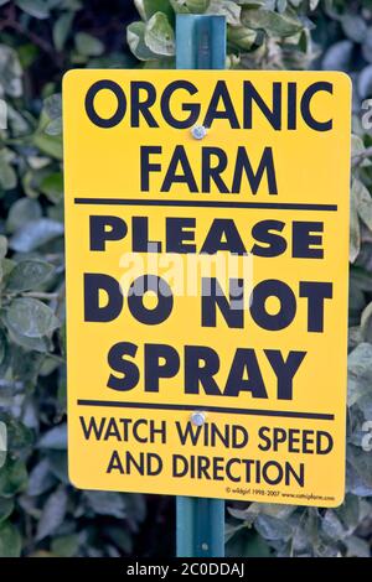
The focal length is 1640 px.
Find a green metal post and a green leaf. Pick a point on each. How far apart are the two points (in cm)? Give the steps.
Green metal post: at (199, 512), depth: about 170.0 cm
Green leaf: at (272, 21), depth: about 185.4 cm
Offset across the image: about 54.0 cm
Depth offset = 185.4 - 170.0 = 15.4 cm
Total distance = sqrt(offset across the image^2 + depth offset^2) = sqrt(54.0^2 + 15.4^2) = 56.2 cm
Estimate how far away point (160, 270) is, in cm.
165.0
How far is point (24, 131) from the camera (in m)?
2.396
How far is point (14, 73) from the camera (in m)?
2.387
